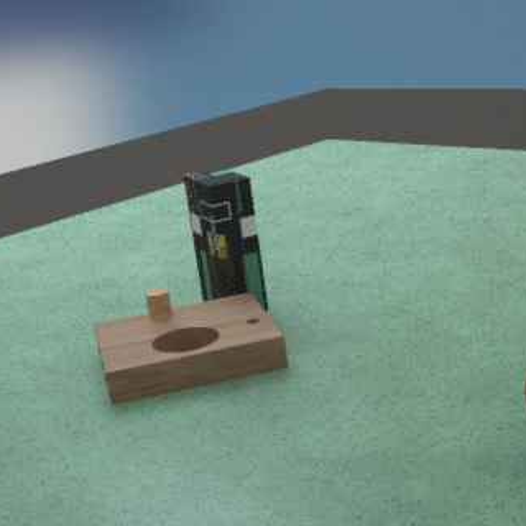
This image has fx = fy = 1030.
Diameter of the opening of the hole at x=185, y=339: 49 mm
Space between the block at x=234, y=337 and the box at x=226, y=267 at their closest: 10 mm
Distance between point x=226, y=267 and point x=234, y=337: 108 mm
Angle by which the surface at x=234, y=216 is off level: 90 degrees
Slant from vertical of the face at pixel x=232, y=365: 0 degrees
